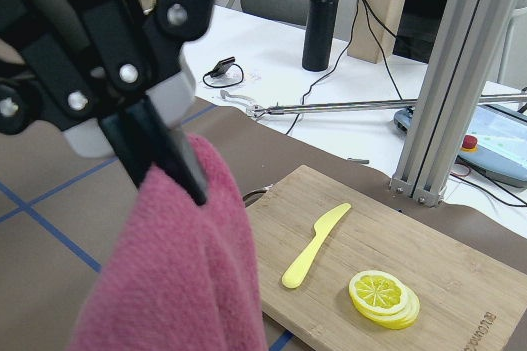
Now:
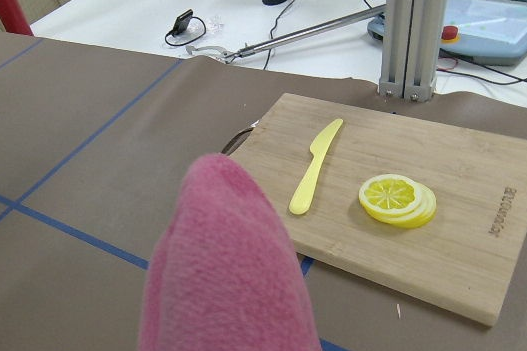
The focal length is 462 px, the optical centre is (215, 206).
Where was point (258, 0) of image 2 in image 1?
[298, 63]
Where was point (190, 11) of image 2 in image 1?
[233, 58]
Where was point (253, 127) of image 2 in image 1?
[266, 190]
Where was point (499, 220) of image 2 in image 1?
[473, 342]
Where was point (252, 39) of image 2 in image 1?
[284, 99]
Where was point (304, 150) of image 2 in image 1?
[308, 226]
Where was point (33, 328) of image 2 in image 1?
[13, 334]
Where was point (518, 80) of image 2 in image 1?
[524, 204]
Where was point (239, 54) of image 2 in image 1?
[269, 111]
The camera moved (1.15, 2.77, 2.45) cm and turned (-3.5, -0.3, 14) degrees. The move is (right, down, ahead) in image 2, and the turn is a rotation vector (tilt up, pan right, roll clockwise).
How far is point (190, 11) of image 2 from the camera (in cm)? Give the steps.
In image 1: (233, 58)
Lens distortion: small
Without the rotation = (233, 58) rotated by (3.5, 0.3, -14) degrees = (195, 26)
Shift in y = 26 − 11 = 15 px
Pixels from centre = 26 − 206 = -180 px
Depth = (focal length × move down − pixels from centre × move ahead) / shift = (462 × 2.77 − (-180) × 2.45) / 15 = (1279.74 − (-441)) / 15 = 1720.74 / 15 = 114.7 cm
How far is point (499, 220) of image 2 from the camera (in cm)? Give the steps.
In image 1: (473, 342)
Lens distortion: small
Without the rotation = (473, 342) rotated by (3.5, 0.3, -14) degrees = (495, 247)
Shift in y = 247 − 220 = 27 px
Pixels from centre = 247 − 206 = 41 px
Depth = (focal length × move down − pixels from centre × move ahead) / shift = (462 × 2.77 − 41 × 2.45) / 27 = (1279.74 − 100.45) / 27 = 1179.29 / 27 = 43.7 cm
